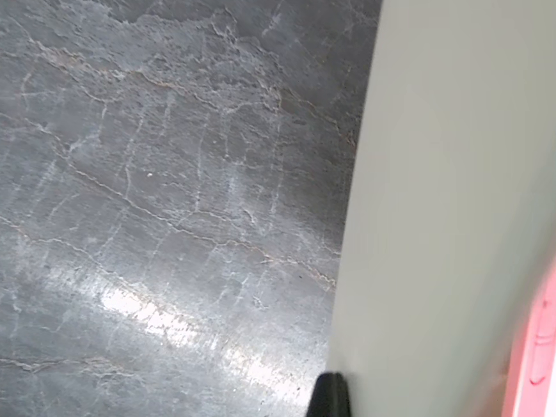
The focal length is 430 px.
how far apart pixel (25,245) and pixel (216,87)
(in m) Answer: Approximately 0.109 m.
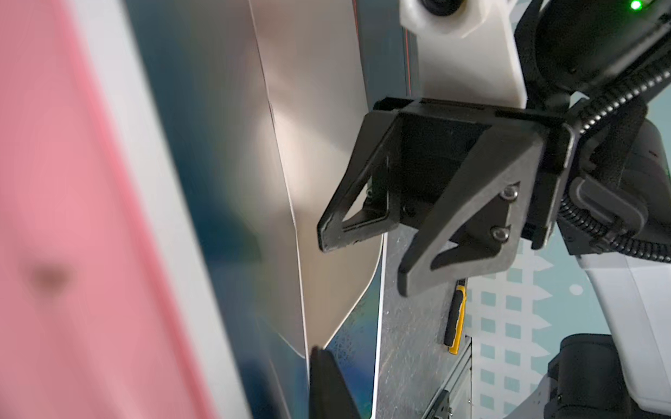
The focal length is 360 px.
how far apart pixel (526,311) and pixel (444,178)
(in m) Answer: Approximately 0.738 m.
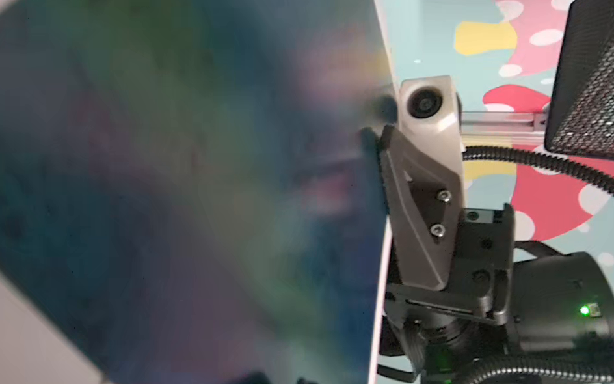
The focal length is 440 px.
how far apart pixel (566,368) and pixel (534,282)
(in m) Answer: Approximately 0.046 m.
